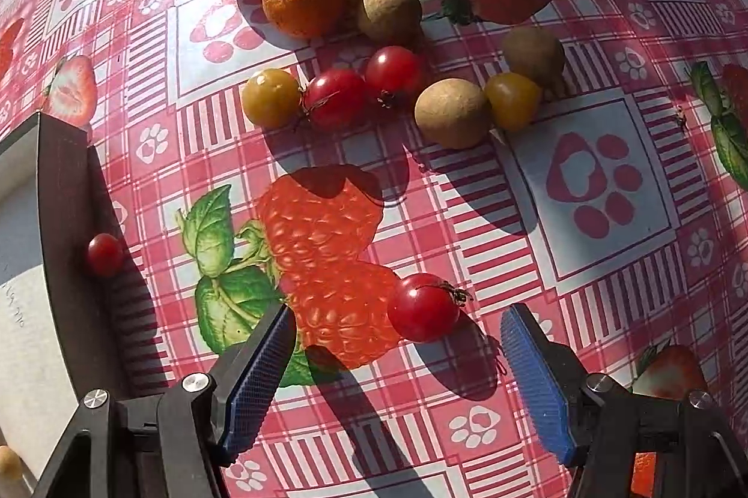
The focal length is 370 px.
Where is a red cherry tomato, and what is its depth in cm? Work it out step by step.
Pixel: (423, 308)
Edge pixels: (395, 293), (454, 326)
Apparent span = √((454 - 395)² + (326 - 293)²) = 68 px
Actual span ≈ 2.1 cm
Depth = focal length · actual span / apparent span = 370 · 2.1 / 68 = 11.4 cm
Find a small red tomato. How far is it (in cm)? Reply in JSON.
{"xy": [104, 254], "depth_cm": 11.4}
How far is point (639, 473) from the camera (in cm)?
11.2
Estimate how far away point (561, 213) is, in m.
0.129
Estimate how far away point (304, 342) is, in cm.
12.3
